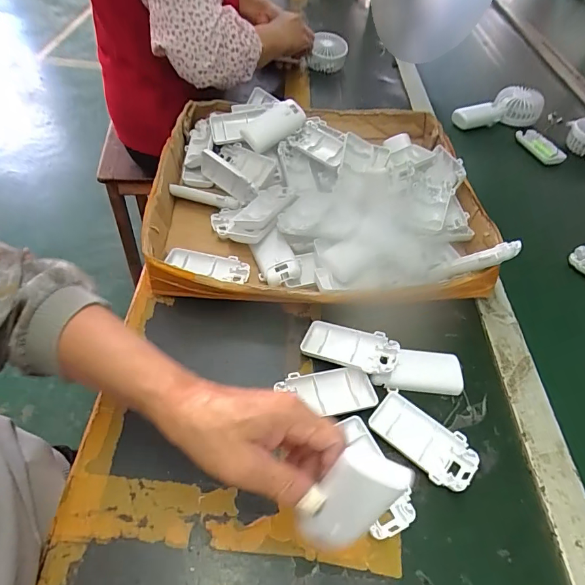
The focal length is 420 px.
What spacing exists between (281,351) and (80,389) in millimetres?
878

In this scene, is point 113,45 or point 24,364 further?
point 113,45

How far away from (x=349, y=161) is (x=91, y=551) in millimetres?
487

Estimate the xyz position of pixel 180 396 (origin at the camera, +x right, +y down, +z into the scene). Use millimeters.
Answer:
(-74, 69, 278)

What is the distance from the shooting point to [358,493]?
26.0 cm

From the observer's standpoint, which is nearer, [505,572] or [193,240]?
[505,572]

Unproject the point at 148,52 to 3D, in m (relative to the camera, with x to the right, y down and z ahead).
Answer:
(-0.223, -0.372, 0.646)

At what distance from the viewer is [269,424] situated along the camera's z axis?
264 mm

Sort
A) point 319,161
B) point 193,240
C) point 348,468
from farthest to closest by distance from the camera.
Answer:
point 319,161
point 193,240
point 348,468

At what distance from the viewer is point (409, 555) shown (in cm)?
32.8

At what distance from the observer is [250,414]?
0.267 meters

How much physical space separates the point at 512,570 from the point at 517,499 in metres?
0.055

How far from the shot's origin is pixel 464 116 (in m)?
0.772

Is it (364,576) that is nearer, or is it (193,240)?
(364,576)

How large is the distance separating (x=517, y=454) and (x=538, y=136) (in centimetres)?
60.7

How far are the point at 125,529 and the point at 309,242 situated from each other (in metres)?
0.338

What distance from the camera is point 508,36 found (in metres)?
1.060

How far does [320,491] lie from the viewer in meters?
0.267

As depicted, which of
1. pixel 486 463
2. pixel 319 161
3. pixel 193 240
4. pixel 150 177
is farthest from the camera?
pixel 150 177

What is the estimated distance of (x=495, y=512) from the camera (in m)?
0.355

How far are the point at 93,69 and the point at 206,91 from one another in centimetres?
139.4

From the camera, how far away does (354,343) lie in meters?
0.433

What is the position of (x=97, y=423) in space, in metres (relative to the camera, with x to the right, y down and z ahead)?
(-0.173, 0.117, 0.371)
